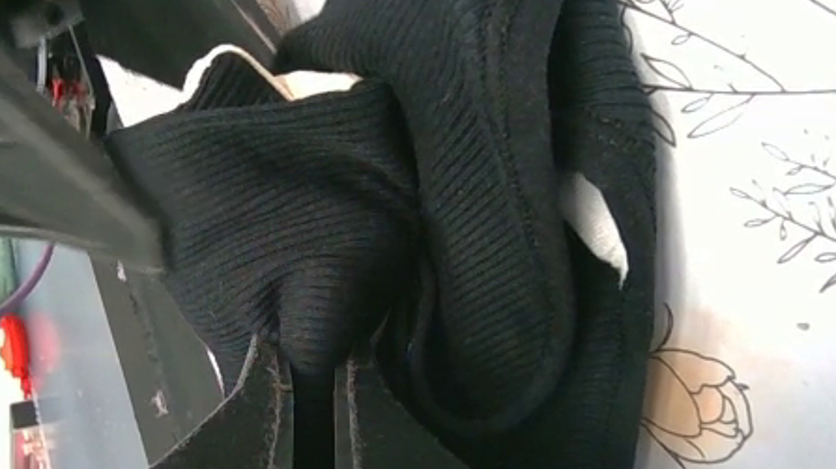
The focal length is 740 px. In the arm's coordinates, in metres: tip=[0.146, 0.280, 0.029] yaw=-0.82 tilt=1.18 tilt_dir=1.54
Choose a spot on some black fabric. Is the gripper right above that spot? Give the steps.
Black fabric: at (391, 200)
Spot straight below the gripper: (321, 351)
Gap right in the picture ≈ 0.020 m
Gap up in the picture ≈ 0.032 m
Picture right, in the arm's axes = (cos(yaw), sin(yaw)) = (cos(-0.82), sin(-0.82)) = (0.682, -0.731)
Picture up, in the arm's axes = (-sin(yaw), cos(yaw)) = (0.731, 0.682)
Move = gap right × picture right + gap up × picture up = 0.020 × (0.682, -0.731) + 0.032 × (0.731, 0.682) = (0.037, 0.007) m
Goal = tip + move = (0.146, 0.280) + (0.037, 0.007) = (0.183, 0.287) m
Distance to move = √(0.037² + 0.007²) = 0.038 m
Lined up (within 0.02 m)? 0.038 ≥ 0.02, so no
